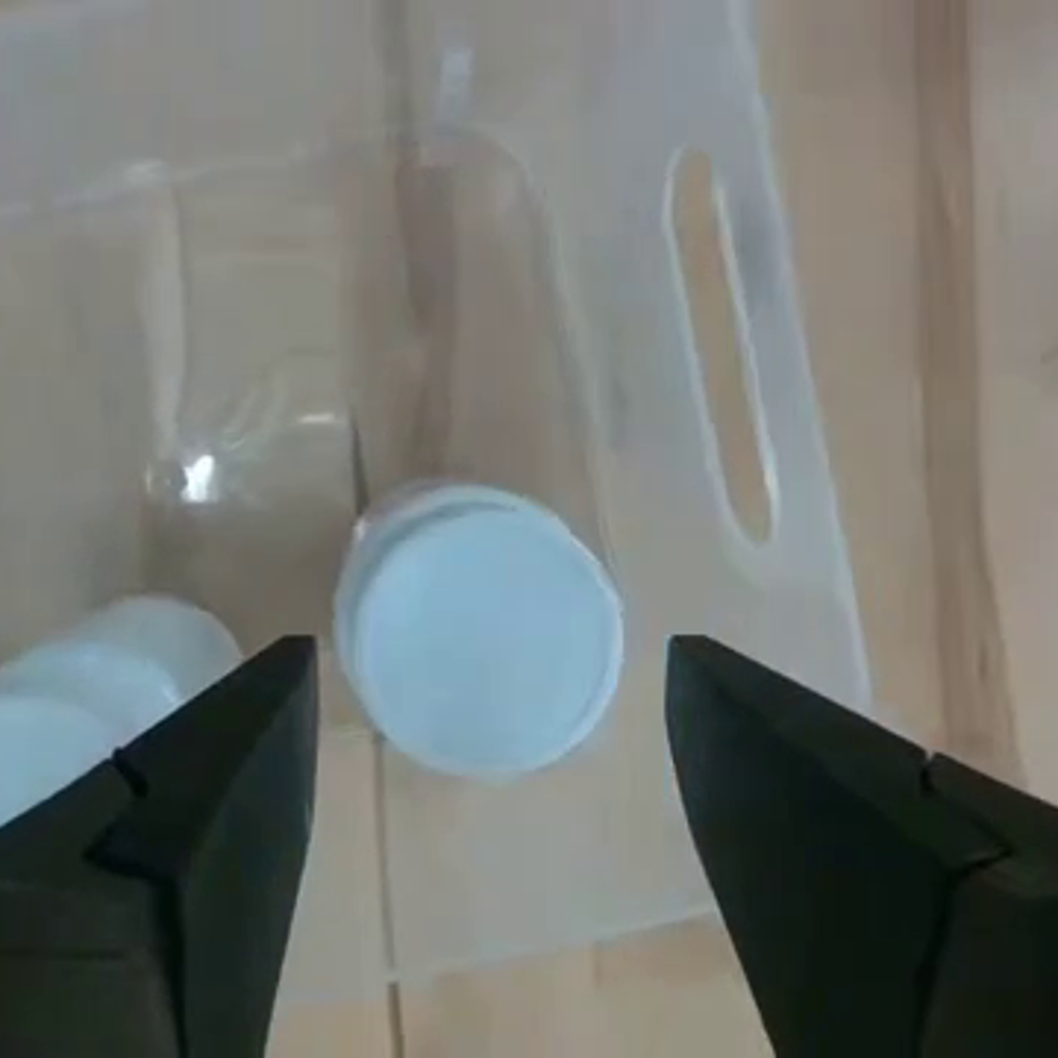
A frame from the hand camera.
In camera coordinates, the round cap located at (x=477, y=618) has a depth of 12 centimetres.
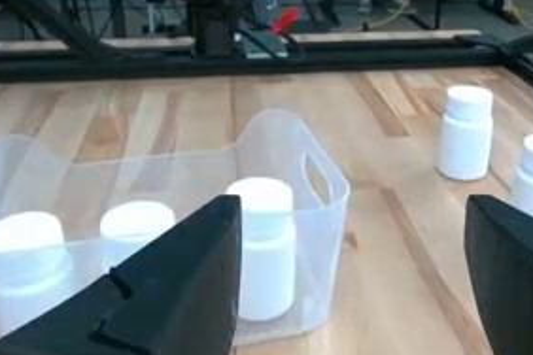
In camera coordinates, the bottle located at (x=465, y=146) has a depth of 50 centimetres.
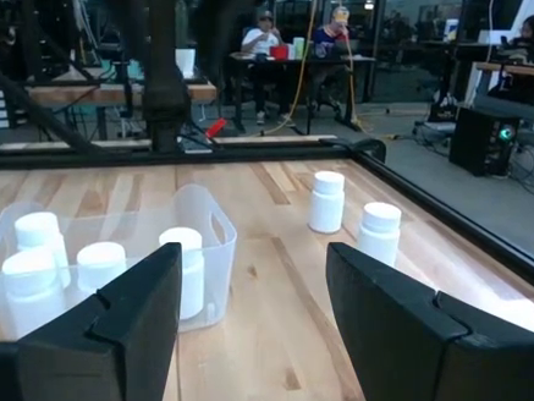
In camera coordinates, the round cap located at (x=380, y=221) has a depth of 39 centimetres.
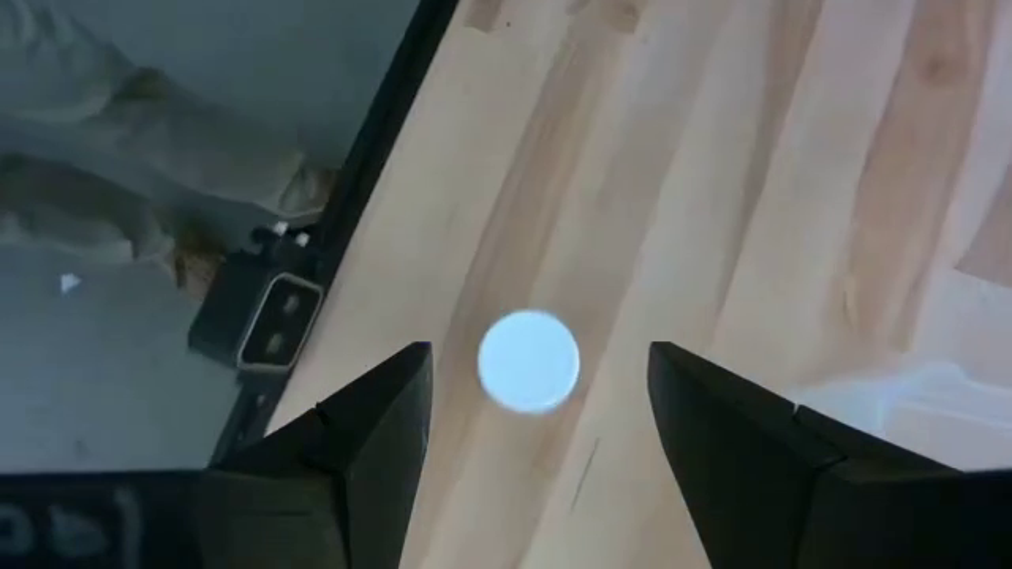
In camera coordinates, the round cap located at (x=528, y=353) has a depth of 18 centimetres.
